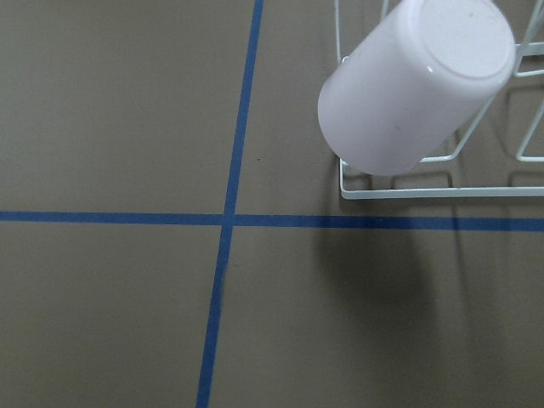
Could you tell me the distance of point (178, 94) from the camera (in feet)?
1.29

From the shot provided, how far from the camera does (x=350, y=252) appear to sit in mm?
302

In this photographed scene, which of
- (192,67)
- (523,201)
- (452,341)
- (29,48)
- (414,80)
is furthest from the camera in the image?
(29,48)

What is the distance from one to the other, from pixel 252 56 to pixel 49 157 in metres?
0.23

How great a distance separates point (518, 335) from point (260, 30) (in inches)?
13.68

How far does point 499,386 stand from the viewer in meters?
0.25

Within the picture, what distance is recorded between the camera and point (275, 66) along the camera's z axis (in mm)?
381

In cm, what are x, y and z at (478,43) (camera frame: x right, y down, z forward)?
(8.6, -6.7, 16.5)

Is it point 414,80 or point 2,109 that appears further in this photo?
point 2,109

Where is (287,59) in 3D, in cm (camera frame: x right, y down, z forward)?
(1.4, -13.8, 38.1)

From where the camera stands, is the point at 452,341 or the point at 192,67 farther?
the point at 192,67

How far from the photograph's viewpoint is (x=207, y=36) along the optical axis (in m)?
0.41

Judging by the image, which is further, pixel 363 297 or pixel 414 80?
pixel 363 297

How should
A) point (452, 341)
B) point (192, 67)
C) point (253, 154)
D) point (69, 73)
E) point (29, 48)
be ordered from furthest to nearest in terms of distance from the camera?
1. point (29, 48)
2. point (69, 73)
3. point (192, 67)
4. point (253, 154)
5. point (452, 341)

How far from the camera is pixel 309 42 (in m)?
0.38

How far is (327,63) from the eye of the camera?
37.0cm

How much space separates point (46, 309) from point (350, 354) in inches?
10.10

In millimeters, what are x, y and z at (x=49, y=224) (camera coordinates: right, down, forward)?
(-209, 21, 367)

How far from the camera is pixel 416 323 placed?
0.28m

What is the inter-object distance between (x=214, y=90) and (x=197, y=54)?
0.05 metres

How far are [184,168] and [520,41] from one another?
31.5cm

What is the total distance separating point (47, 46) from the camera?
45.9 centimetres

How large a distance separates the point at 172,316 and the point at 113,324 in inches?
2.03
